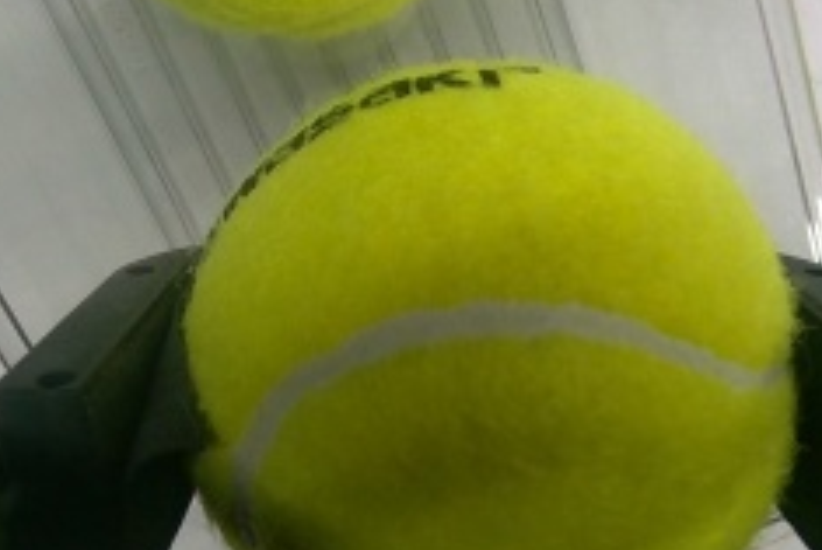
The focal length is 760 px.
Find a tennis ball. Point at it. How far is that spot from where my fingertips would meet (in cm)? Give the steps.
Where the fingertips would meet: pixel (471, 314), depth: about 10.8 cm
Tennis ball: pixel (491, 303), depth: about 6.3 cm
Forward = object depth - fingertip depth = 6.3 - 10.8 = -4.5 cm
Right of the fingertips: about 0.0 cm
Down from the fingertips: about 0.1 cm
Total distance = sqrt(forward^2 + right^2 + down^2) = sqrt((-4.5)^2 + 0.0^2 + 0.1^2) = 4.5 cm
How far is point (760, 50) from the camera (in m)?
0.160
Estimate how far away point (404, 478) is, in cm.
6.9
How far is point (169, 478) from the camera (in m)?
0.083
